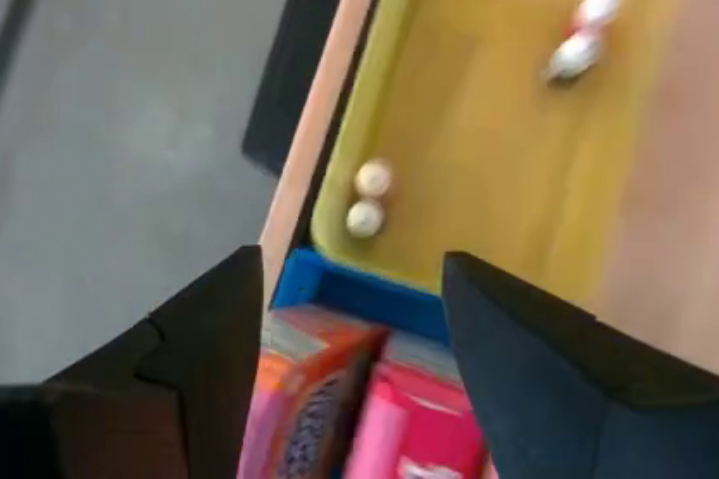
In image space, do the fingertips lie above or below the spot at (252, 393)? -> The fingertips appear above the spot at (252, 393) in the image.
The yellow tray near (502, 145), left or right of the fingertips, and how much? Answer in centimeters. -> Roughly 10.1 centimeters to the right.
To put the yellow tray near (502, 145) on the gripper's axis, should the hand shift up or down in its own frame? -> Shift down.
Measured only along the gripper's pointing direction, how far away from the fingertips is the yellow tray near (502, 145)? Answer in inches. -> Roughly 8.1 inches.
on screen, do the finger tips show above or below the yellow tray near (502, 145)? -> The finger tips appear below the yellow tray near (502, 145) in the picture.
